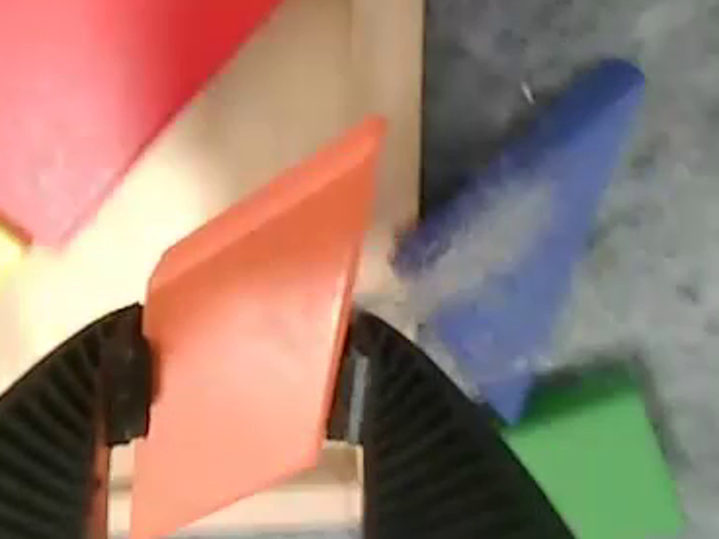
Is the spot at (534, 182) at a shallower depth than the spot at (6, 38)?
No.
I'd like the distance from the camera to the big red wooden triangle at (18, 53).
About 12.7 cm.
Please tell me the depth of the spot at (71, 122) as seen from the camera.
About 13.3 cm.
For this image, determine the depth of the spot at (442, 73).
About 14.4 cm.
